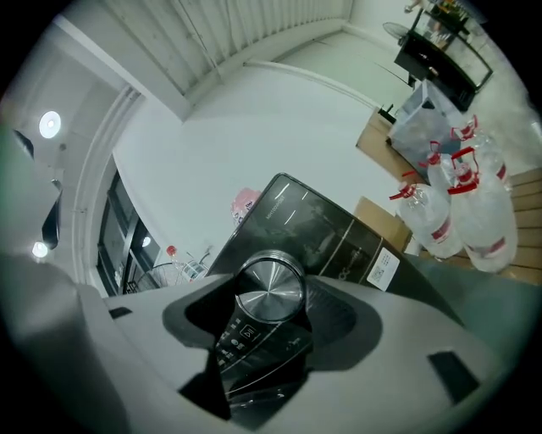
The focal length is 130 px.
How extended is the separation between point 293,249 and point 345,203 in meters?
0.863

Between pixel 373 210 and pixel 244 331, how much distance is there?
3.155 ft

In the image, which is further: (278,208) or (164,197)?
(164,197)

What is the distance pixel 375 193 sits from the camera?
0.781m

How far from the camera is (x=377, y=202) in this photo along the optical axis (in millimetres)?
776

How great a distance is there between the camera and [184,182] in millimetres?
1021

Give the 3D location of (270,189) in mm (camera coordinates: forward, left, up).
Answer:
(131, 1, 27)

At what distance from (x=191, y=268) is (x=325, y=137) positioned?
1.151 meters

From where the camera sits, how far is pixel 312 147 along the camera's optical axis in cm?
88.6

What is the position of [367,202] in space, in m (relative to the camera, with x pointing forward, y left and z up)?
(0.747, -0.654, 0.087)

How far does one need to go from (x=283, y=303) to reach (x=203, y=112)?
66.55 inches

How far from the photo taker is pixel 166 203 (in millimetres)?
1040

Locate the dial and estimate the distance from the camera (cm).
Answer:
(268, 291), 9.5 cm

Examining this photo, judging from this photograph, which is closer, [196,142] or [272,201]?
[272,201]

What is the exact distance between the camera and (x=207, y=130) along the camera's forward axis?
1028 millimetres

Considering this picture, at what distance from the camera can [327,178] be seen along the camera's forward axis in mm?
850

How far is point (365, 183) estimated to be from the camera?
80.1 cm
